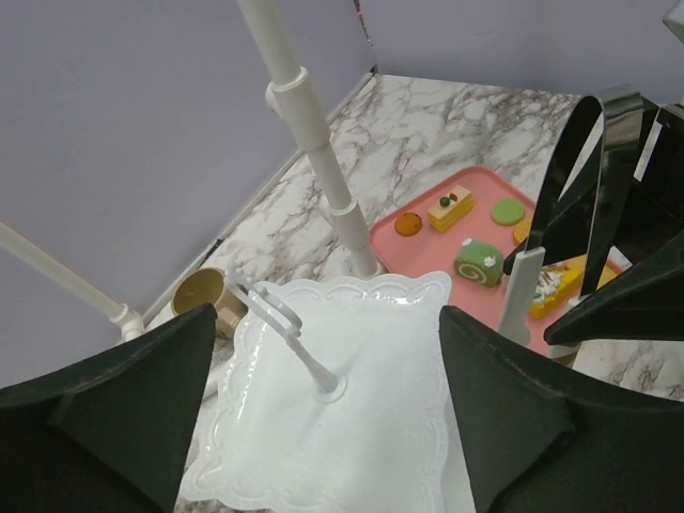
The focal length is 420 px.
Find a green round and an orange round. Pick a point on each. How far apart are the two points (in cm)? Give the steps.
Green round: pixel (509, 211), depth ≈ 58.8 cm
Orange round: pixel (409, 223), depth ≈ 63.3 cm
Gap in the image plane ≈ 13.4 cm
Depth gap = 63.3 - 58.8 = 4.5 cm
Straight-line distance = √(gap in the image plane² + depth gap²) = √(13.4² + 4.5²) = 14.1 cm
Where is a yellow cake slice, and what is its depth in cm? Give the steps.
Location: (445, 213)
Opposite edges: (431, 224), (469, 192)
Span in pixels = √((469 - 431)² + (224 - 192)²) = 50 px
Real span ≈ 7.0 cm
Distance = focal length · real span / span in pixels = 420 · 7.0 / 50 = 58.8 cm
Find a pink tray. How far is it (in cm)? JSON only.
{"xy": [421, 253], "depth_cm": 60.2}
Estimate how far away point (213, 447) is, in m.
0.249
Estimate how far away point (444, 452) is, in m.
0.202
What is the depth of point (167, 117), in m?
0.641
